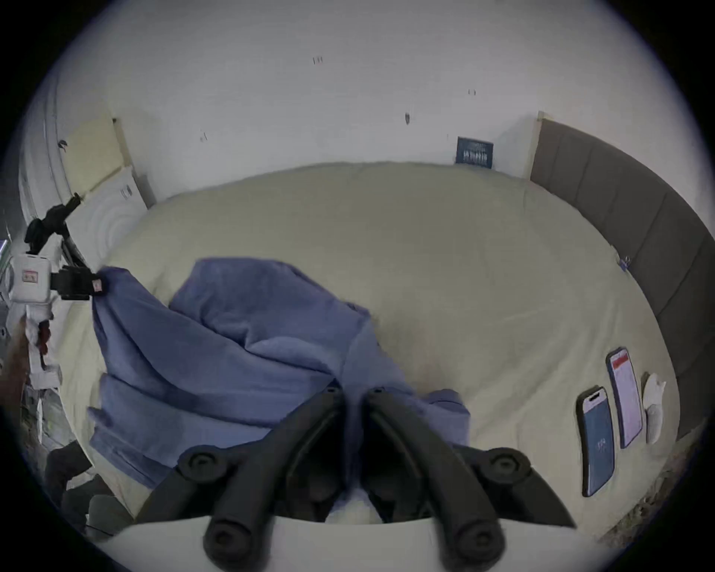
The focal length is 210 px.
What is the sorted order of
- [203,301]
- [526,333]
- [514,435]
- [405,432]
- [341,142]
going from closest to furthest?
[405,432]
[514,435]
[526,333]
[203,301]
[341,142]

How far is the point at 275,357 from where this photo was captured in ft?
0.673

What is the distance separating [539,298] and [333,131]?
89.7cm

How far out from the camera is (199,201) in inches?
27.38

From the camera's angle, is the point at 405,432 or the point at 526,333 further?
the point at 526,333

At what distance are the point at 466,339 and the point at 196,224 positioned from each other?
726 mm

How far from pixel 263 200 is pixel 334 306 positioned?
485mm

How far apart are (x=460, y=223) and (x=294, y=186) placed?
50.8cm

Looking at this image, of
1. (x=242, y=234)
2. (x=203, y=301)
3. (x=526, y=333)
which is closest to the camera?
(x=526, y=333)

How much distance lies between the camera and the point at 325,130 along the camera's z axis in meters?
0.720

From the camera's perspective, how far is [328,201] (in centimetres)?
49.3

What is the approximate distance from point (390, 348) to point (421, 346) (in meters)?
0.036

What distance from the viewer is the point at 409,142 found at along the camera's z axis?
28.89 inches

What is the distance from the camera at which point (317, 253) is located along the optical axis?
34.5 centimetres

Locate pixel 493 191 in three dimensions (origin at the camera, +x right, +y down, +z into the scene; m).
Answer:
(0.410, -0.288, 0.514)

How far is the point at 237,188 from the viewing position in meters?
0.718

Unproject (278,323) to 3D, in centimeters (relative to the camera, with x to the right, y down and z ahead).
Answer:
(-9.0, 4.2, 23.0)

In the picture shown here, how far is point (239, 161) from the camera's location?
2.651ft

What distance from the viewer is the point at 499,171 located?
0.745 meters

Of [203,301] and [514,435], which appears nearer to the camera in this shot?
[514,435]

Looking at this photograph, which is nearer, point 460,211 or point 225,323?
point 225,323

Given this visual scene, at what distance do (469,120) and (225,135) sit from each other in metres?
1.093

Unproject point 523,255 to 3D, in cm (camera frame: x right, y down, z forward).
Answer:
(30.6, -5.7, 31.0)
